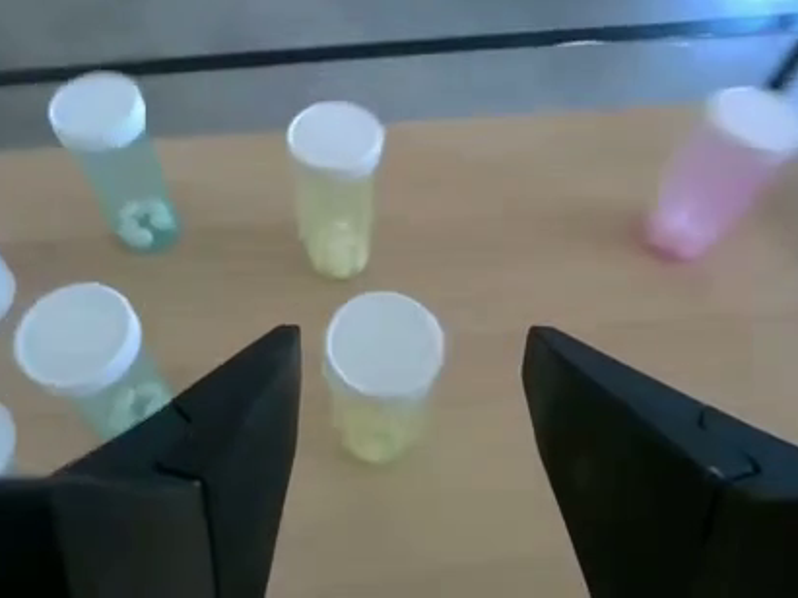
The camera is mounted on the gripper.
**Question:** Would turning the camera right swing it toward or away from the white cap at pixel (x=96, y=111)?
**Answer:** away from

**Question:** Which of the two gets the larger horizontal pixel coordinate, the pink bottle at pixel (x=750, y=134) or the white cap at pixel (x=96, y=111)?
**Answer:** the pink bottle

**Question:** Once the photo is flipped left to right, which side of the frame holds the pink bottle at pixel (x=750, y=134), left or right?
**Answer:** left

